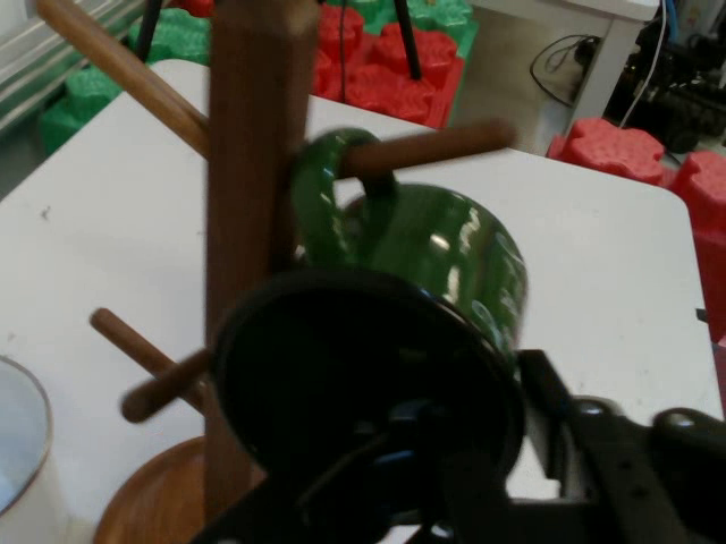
camera range to the surface at <212, 495>: 31.4 cm
the surface at <78, 213>/the surface at <495, 111> farther from lens: The surface at <495, 111>
measured depth of the surface at <658, 452>: 13.6 cm
